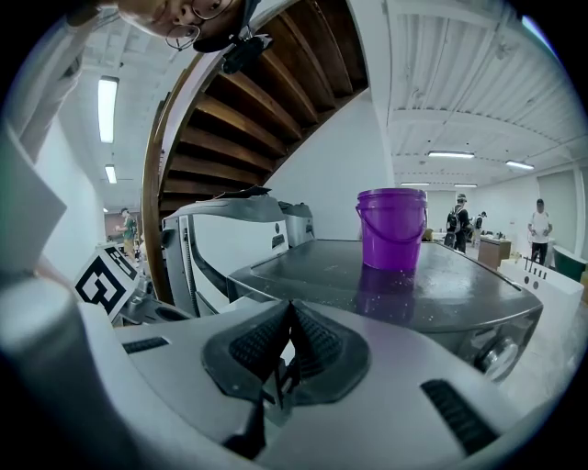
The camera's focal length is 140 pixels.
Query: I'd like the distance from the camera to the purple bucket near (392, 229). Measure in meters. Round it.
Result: 0.25 meters.
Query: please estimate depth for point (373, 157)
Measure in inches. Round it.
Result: 50 inches.
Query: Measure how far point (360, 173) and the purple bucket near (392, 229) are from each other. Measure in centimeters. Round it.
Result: 136 centimeters.
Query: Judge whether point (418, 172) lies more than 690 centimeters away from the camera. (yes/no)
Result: No.
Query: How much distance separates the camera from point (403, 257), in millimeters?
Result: 245 millimeters.
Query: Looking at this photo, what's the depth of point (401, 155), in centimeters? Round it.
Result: 276 centimeters.
